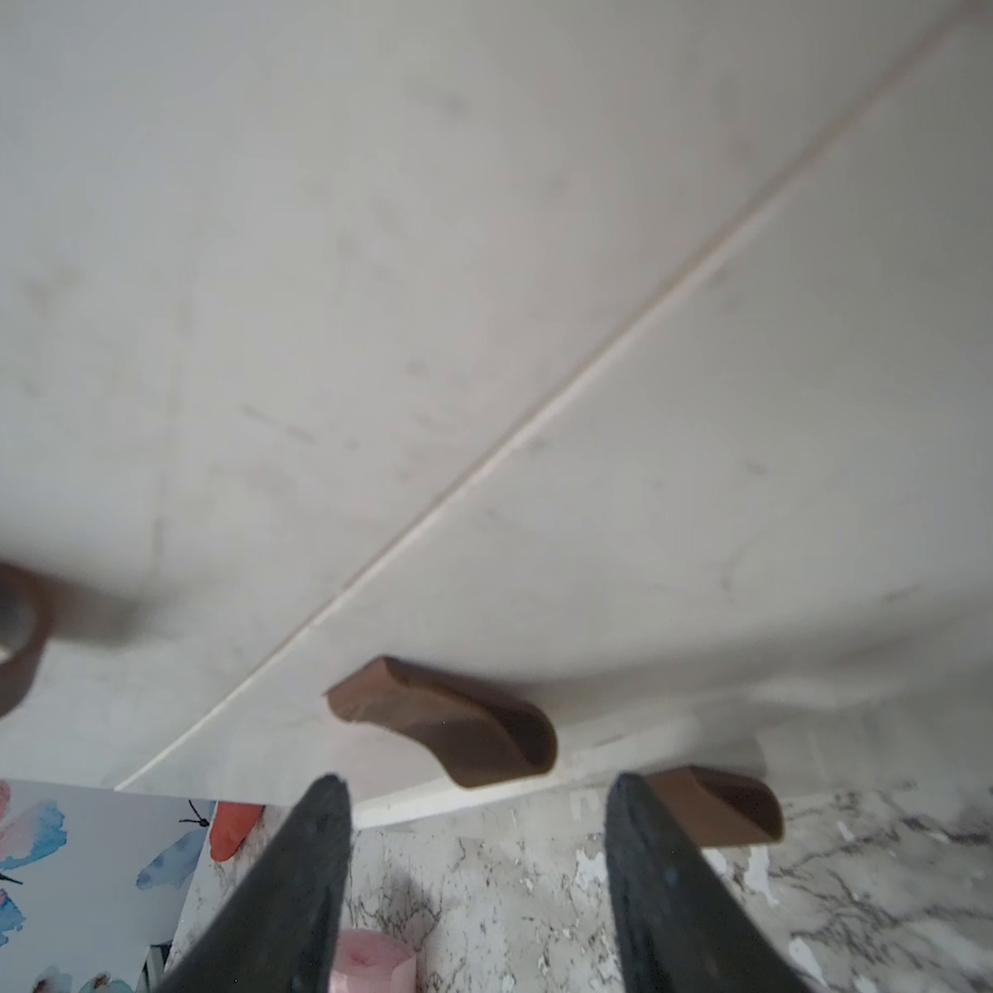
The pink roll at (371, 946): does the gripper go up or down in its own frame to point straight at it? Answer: Down.
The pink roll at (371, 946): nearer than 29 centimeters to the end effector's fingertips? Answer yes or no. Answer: Yes.
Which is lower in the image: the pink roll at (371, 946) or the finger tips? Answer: The pink roll at (371, 946).
